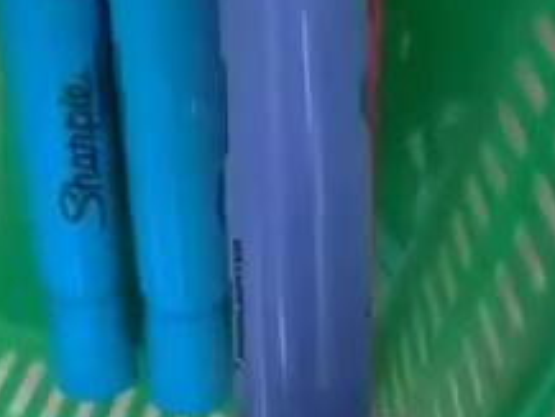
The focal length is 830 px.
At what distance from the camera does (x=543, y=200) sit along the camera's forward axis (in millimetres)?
103

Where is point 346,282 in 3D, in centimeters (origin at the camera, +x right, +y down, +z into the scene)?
(0.7, 0.8, 8.7)

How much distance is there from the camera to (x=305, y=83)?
85 mm

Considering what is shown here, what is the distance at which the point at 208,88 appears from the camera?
11.5cm

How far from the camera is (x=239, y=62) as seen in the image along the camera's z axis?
8.8cm

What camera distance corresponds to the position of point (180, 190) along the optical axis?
12.1 centimetres

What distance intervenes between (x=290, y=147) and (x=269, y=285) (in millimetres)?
14

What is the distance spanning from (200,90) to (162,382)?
0.175ft

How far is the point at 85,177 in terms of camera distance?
12.2 centimetres

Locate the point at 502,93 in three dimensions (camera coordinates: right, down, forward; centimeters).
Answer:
(3.1, -1.5, 11.9)

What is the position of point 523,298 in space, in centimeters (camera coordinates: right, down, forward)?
(3.0, 1.1, 10.2)

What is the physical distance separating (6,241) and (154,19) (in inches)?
2.60

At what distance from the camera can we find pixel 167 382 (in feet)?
0.459

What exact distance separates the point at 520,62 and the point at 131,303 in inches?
2.76

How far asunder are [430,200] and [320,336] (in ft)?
0.174

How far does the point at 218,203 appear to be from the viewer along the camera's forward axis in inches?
4.87

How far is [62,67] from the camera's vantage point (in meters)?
0.115
